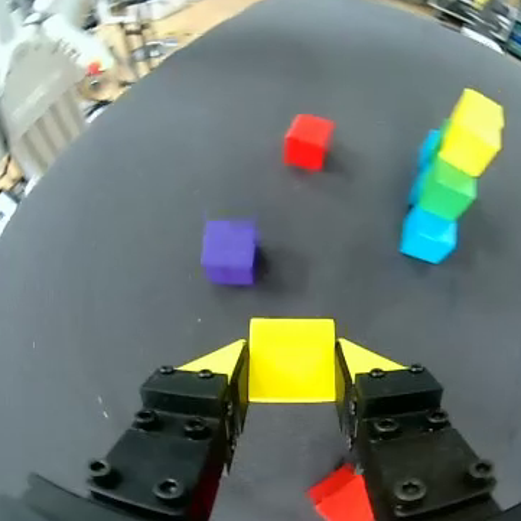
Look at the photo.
[request] Compared with the blue cube at [429, 235], does the yellow cube at [290, 351] need the focus ring turned more toward infinity?
(a) yes
(b) no
[reply] (b)
[request] If the camera swivels sideways, in which direction, left or right, is the green cube at [448, 189] lost before it is ever centred?
(a) right
(b) left
[reply] (b)
[request] To slide the yellow cube at [290, 351] away from the green cube at [448, 189], which way do I push it, right or left, from the camera's view?
(a) left
(b) right
[reply] (a)
[request] A mislabeled point sits on the blue cube at [429, 235] although it was supposed to mark the purple cube at [230, 240]. Is the mistake an offset to the right or left?
(a) left
(b) right
[reply] (b)
[request] If the blue cube at [429, 235] were shoved to the right across the picture, would it head toward the edge or the middle?
(a) the middle
(b) the edge
[reply] (b)
[request] A laser rangefinder at the camera fires one pulse that strikes both the blue cube at [429, 235] and the yellow cube at [290, 351]. Does the reflection off the blue cube at [429, 235] come back later?
(a) yes
(b) no
[reply] (a)
